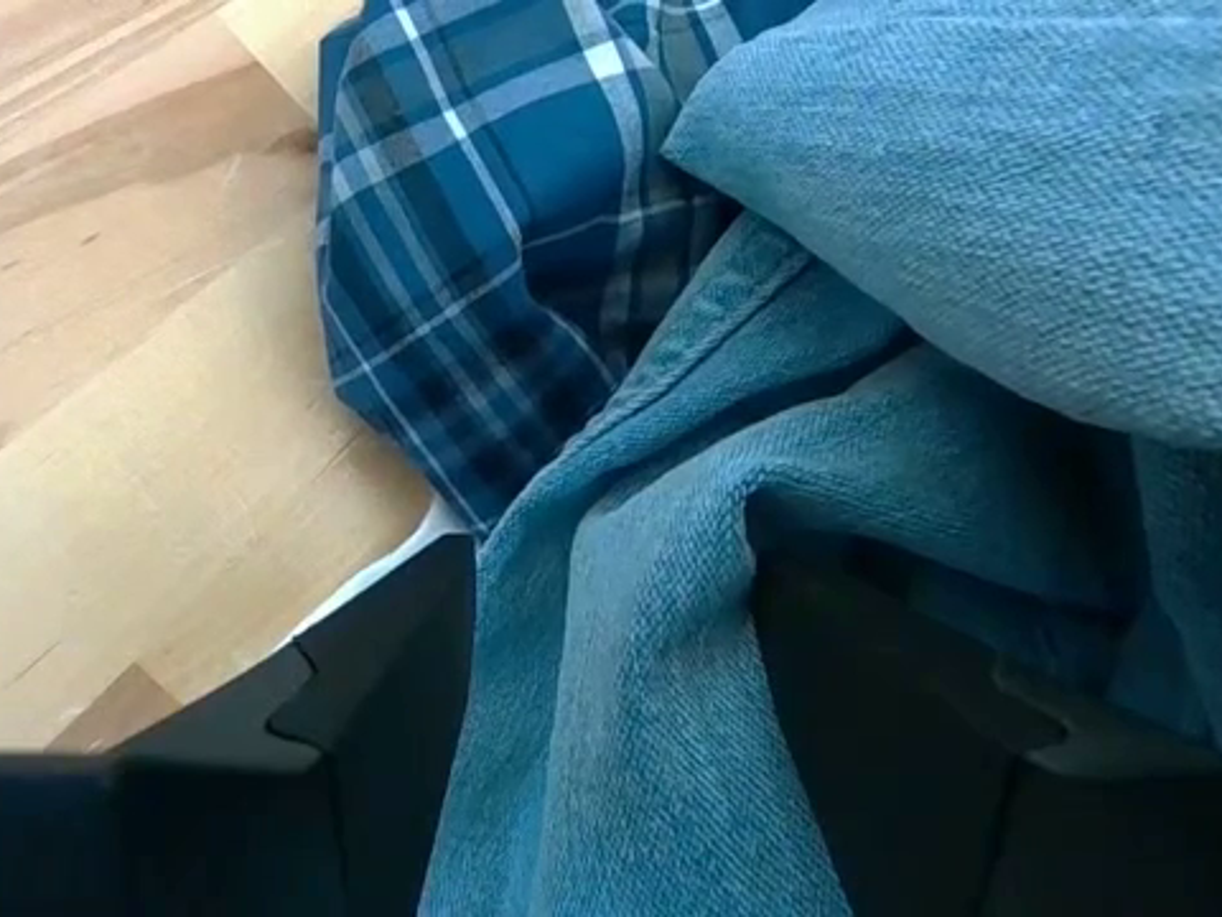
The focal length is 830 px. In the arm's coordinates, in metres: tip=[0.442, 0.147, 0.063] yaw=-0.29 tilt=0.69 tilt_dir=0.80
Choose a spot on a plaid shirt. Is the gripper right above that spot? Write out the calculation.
Plaid shirt: pixel (484, 233)
Spot straight below the gripper: (615, 601)
Gap right in the picture: about -0.014 m
Gap up in the picture: about 0.061 m
Picture right, in the arm's axes = (cos(yaw), sin(yaw)) = (cos(-0.29), sin(-0.29)) = (0.958, -0.286)
Picture up, in the arm's axes = (-sin(yaw), cos(yaw)) = (0.286, 0.958)
Move = gap right * picture right + gap up * picture up = -0.014 * (0.958, -0.286) + 0.061 * (0.286, 0.958) = (0.004, 0.062) m
New position = tip + move = (0.442, 0.147) + (0.004, 0.062) = (0.446, 0.209) m
Length of the move = sqrt(0.004^2 + 0.062^2) = 0.062 m
Lined up (within 0.02 m)? 0.062 >= 0.02, so no
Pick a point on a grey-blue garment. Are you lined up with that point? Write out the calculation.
Grey-blue garment: pixel (787, 459)
Spot straight below the gripper: (615, 601)
Gap right in the picture: about 0.019 m
Gap up in the picture: about 0.018 m
Picture right, in the arm's axes = (cos(yaw), sin(yaw)) = (cos(-0.29), sin(-0.29)) = (0.958, -0.286)
Picture up, in the arm's axes = (-sin(yaw), cos(yaw)) = (0.286, 0.958)
Move = gap right * picture right + gap up * picture up = 0.019 * (0.958, -0.286) + 0.018 * (0.286, 0.958) = (0.023, 0.012) m
New position = tip + move = (0.442, 0.147) + (0.023, 0.012) = (0.465, 0.159) m
Length of the move = sqrt(0.023^2 + 0.012^2) = 0.026 m
Lined up (within 0.02 m)? 0.026 >= 0.02, so no
